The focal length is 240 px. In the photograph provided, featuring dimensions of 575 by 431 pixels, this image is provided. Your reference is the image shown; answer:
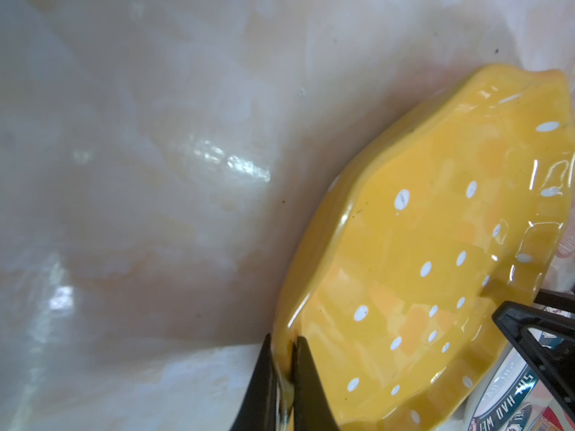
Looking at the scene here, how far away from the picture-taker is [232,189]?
0.07 meters

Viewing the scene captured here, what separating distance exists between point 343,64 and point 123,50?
6.2 cm

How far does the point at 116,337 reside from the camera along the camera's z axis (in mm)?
74

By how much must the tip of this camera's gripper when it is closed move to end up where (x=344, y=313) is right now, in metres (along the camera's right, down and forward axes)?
(0.027, -0.010, 0.010)

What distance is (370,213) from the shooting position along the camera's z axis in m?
0.09

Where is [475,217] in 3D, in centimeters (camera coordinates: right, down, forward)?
(9.9, 0.1, 12.8)

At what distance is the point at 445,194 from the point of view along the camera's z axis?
11.0cm

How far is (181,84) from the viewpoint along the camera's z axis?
0.06 meters

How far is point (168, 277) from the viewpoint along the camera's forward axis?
75 mm

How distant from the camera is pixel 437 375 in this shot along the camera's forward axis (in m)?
0.17

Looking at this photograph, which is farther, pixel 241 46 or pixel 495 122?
pixel 495 122

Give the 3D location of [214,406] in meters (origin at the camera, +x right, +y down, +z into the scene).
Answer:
(-0.031, 0.074, 0.101)

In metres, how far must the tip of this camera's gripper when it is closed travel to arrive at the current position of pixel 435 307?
0.10

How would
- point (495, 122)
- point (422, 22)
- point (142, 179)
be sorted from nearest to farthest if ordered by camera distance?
point (142, 179), point (422, 22), point (495, 122)

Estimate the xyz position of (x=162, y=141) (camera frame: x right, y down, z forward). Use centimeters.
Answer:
(-3.3, -1.8, 6.3)

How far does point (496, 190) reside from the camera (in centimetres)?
12.9

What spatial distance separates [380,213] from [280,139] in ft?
0.16

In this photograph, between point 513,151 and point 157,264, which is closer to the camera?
point 157,264

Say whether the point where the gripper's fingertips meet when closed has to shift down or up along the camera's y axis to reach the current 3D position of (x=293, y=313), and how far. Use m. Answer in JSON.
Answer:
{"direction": "up", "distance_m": 0.020}

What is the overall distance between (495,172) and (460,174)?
0.03 meters

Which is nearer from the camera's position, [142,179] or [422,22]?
[142,179]

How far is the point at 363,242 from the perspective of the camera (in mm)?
96

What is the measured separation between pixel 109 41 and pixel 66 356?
0.262 feet

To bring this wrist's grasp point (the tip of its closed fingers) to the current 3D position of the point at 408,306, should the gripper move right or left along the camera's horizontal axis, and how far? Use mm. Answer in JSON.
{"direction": "right", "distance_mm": 65}

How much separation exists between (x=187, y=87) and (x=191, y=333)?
7.4 centimetres

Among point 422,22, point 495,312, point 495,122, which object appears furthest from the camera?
point 495,312

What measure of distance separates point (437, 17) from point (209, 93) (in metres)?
0.09
